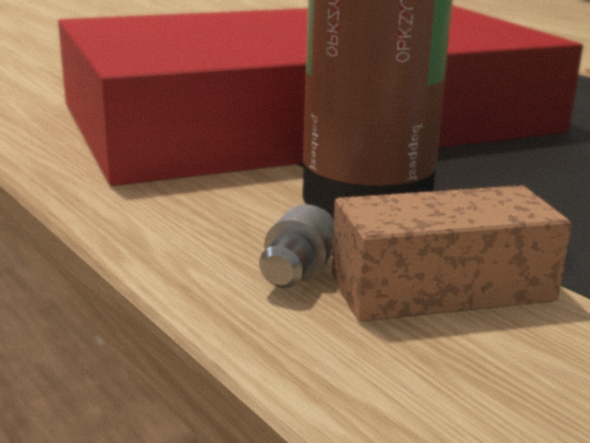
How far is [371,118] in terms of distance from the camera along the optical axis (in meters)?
0.277

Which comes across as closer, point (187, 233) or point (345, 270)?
point (345, 270)

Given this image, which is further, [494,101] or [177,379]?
[494,101]

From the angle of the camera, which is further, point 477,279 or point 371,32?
point 371,32

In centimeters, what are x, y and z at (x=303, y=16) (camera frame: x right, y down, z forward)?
(0.5, -10.8, 42.8)

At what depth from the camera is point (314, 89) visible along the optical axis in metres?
0.286

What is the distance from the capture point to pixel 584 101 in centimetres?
45.1

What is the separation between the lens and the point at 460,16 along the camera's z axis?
0.439 m

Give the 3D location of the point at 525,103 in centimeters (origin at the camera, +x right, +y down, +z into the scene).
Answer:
(10.8, -5.5, 38.1)

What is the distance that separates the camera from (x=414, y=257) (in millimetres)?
225

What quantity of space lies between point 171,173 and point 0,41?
0.295m

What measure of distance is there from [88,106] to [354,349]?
0.181 metres

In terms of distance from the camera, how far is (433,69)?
27.8cm

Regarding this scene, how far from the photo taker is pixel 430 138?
0.289 metres

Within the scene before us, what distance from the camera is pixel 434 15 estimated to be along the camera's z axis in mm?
269

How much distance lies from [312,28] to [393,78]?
0.110ft

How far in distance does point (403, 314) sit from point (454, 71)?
0.530 feet
